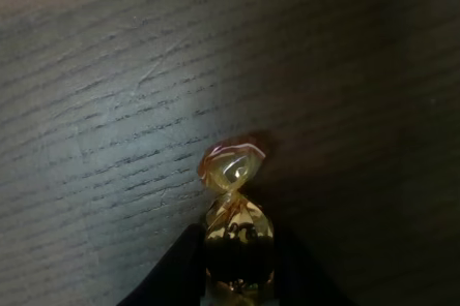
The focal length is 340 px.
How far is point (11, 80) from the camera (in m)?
0.095
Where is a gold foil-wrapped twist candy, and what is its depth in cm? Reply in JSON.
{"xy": [239, 232], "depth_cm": 8.6}
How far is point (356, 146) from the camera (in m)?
0.096
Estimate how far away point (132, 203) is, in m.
0.098
